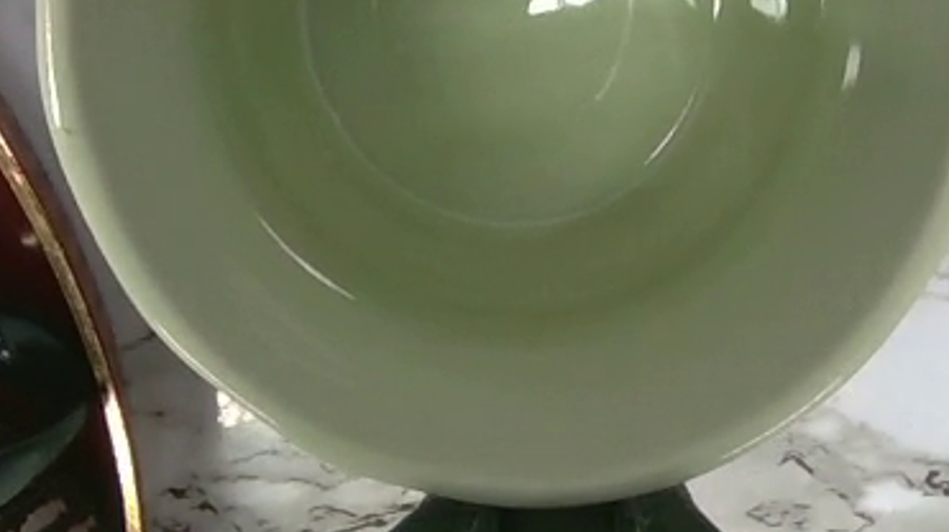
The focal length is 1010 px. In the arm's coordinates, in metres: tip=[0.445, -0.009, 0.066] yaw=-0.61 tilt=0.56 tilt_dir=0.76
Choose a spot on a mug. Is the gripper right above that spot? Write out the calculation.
Mug: at (517, 54)
Going straight down, the gripper lands at: (572, 447)
Error right in the picture: about -0.004 m
Error up in the picture: about 0.055 m
Picture right, in the arm's axes = (cos(yaw), sin(yaw)) = (cos(-0.61), sin(-0.61)) = (0.820, -0.573)
Picture up, in the arm's axes = (-sin(yaw), cos(yaw)) = (0.573, 0.820)
Move = error right * picture right + error up * picture up = -0.004 * (0.820, -0.573) + 0.055 * (0.573, 0.820) = (0.028, 0.047) m
Goal = tip + move = (0.445, -0.009) + (0.028, 0.047) = (0.473, 0.038) m
Length of the move = sqrt(0.028^2 + 0.047^2) = 0.055 m
Lined up (within 0.02 m)? 0.055 >= 0.02, so no
